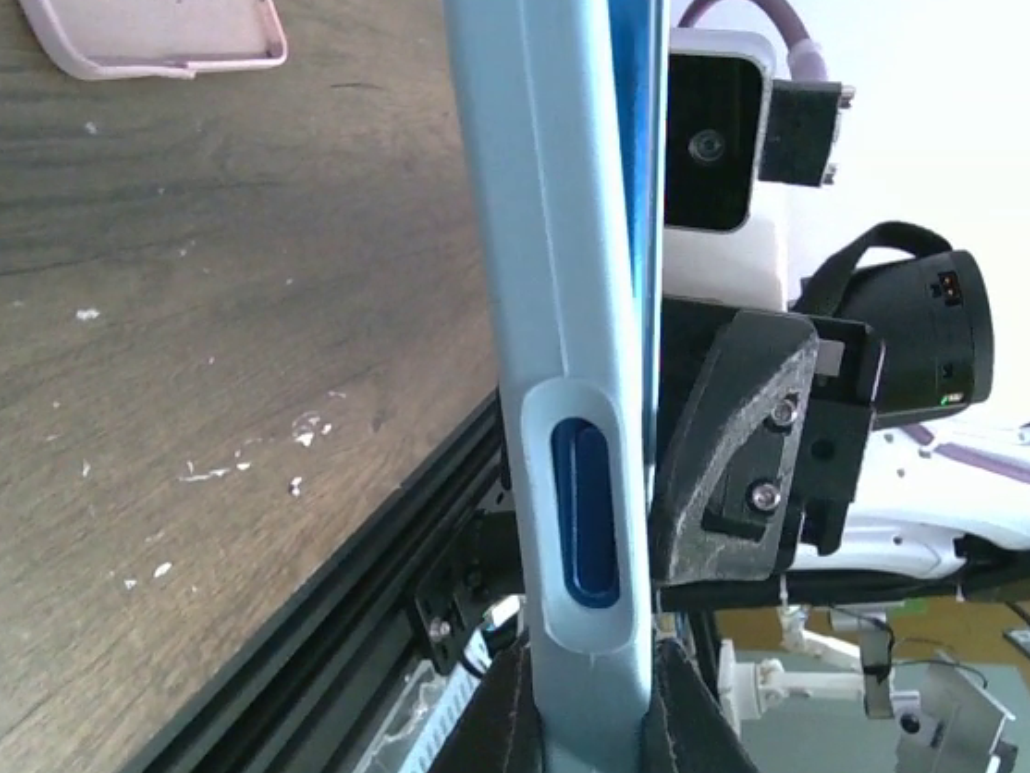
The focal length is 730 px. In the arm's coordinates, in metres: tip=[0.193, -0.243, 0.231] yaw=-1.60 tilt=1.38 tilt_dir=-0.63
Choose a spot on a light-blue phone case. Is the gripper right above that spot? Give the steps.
Light-blue phone case: at (548, 250)
Where the gripper would land: left of the image
Error right in the image ≈ -0.053 m, ignoring height (the point only appears right of the landing spot because of the viewpoint)
Error up in the image ≈ 0.025 m
Image right, in the arm's axes = (cos(yaw), sin(yaw)) = (cos(-1.60), sin(-1.60)) = (-0.029, -1.000)
Image up, in the arm's axes = (-sin(yaw), cos(yaw)) = (1.000, -0.029)
Move = error right * image right + error up * image up = -0.053 * (-0.029, -1.000) + 0.025 * (1.000, -0.029) = (0.027, 0.052) m
New position = tip + move = (0.193, -0.243) + (0.027, 0.052) = (0.220, -0.191) m
Distance to move = sqrt(0.027^2 + 0.052^2) = 0.059 m
Lined up (within 0.02 m)? 0.059 >= 0.02, so no
